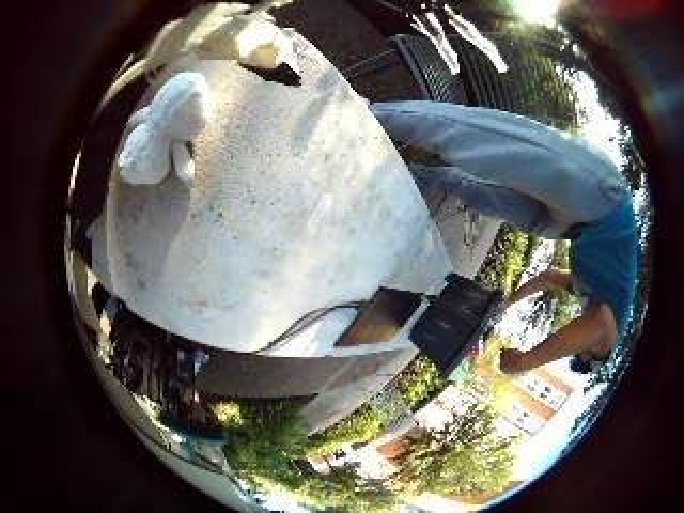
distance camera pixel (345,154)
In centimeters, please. 26.2 cm
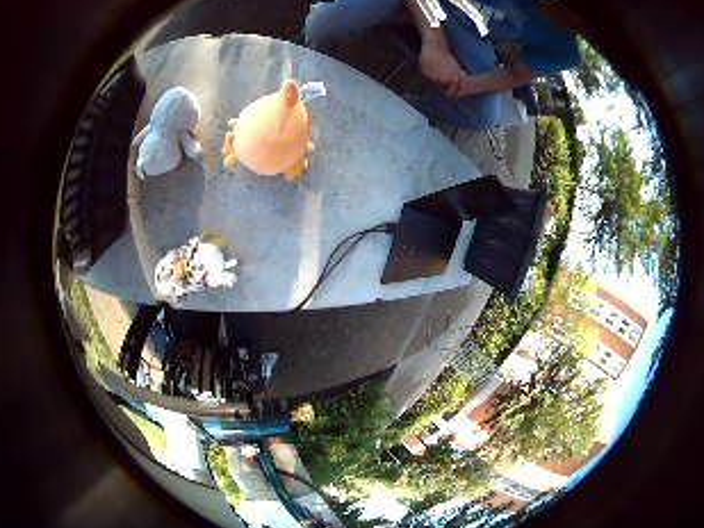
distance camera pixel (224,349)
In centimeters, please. 54.7 cm
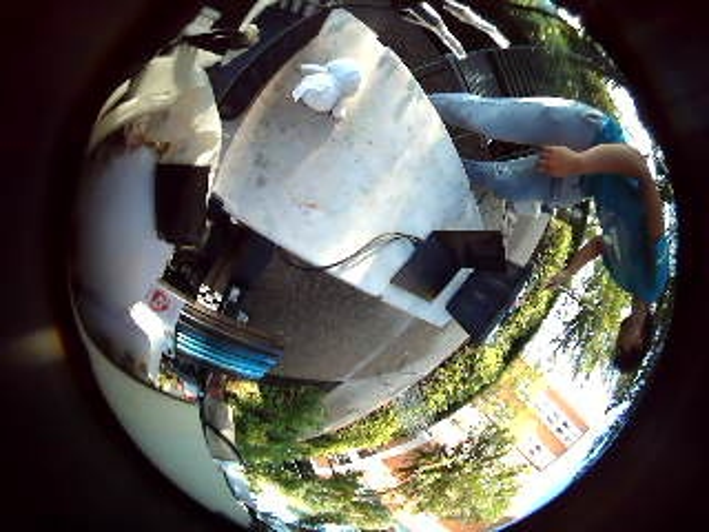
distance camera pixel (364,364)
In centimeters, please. 176.2 cm
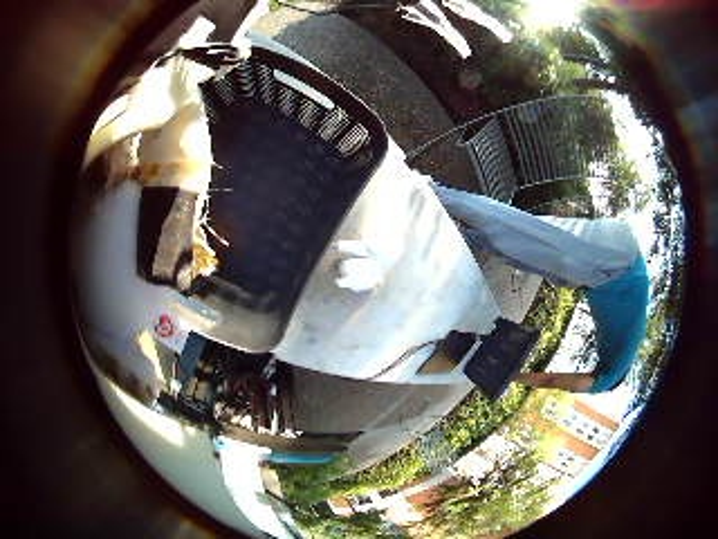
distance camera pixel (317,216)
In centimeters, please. 29.5 cm
